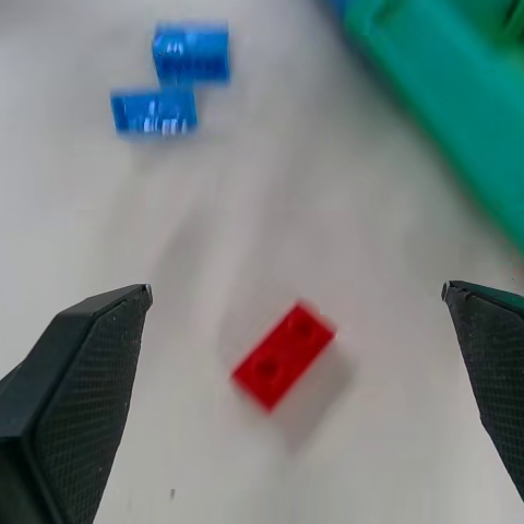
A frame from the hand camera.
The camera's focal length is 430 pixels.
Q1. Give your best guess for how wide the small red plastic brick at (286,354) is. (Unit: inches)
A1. 0.6 inches

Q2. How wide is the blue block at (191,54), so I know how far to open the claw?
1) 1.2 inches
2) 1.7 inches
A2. 1) 1.2 inches

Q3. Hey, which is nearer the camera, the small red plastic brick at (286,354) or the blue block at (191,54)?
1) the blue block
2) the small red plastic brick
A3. 2) the small red plastic brick

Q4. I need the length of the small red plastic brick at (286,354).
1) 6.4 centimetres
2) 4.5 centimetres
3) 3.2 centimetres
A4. 3) 3.2 centimetres

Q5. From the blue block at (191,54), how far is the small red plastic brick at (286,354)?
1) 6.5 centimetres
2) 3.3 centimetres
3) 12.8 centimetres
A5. 3) 12.8 centimetres

